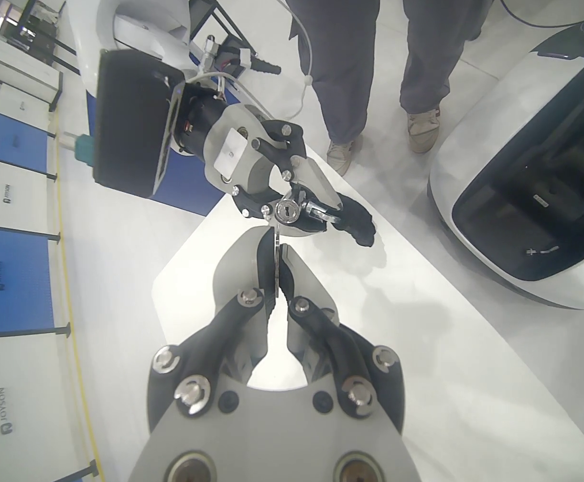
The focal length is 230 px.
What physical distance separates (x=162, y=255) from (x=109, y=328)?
1031 mm

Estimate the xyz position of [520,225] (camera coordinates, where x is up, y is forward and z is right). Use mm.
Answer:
(42, 608, 616)

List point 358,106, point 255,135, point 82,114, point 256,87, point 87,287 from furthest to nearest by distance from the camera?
point 82,114
point 87,287
point 256,87
point 358,106
point 255,135

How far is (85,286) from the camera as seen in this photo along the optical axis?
234.8 centimetres

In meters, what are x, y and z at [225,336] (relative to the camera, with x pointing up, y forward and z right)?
(-0.032, 0.074, -0.022)

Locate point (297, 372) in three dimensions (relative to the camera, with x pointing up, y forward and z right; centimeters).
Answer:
(-23.6, 40.1, 1.1)

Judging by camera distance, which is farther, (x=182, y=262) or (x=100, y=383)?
(x=100, y=383)

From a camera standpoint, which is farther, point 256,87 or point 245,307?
point 256,87

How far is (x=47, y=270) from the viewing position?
8.674 ft

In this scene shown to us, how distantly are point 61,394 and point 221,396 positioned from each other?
346.5 cm

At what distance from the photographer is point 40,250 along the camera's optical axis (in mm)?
2714

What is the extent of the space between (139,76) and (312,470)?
0.473ft

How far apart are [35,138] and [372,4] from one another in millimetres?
5981

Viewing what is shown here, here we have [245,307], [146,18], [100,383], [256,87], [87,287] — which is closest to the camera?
[245,307]

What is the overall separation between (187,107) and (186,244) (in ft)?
1.542

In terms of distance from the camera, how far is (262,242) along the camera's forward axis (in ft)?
0.380

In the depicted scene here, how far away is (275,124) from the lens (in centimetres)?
17.5

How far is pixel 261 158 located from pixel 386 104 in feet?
3.774

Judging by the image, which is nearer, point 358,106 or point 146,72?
point 146,72

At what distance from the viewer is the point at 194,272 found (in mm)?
572

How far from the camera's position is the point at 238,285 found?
0.100m

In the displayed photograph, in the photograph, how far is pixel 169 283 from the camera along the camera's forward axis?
611 millimetres

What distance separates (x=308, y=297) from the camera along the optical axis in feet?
0.319
